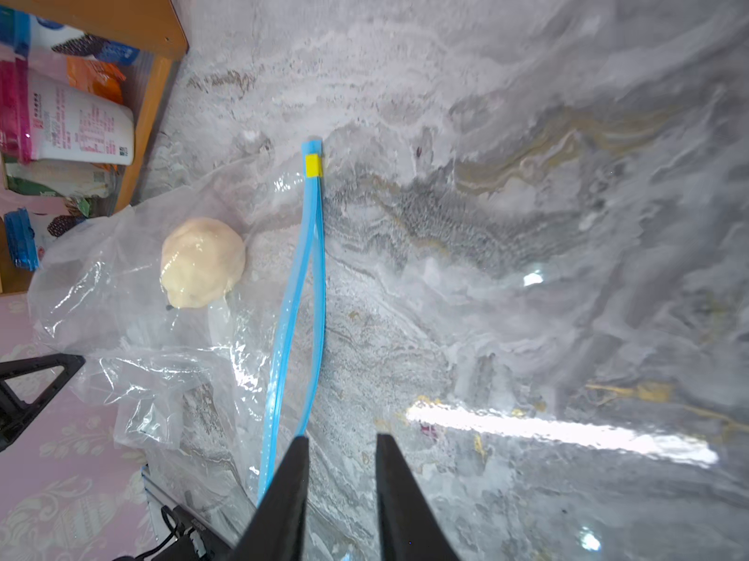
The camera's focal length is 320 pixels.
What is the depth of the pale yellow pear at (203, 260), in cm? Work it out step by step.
True size ≈ 7.5 cm
Edges: (203, 217), (203, 307)
Apparent size = 307 - 217 = 90 px
Distance = focal length * true size / apparent size = 320 * 7.5 / 90 = 26.7 cm
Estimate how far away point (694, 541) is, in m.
0.121
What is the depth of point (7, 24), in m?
0.271
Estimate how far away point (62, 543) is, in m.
0.600
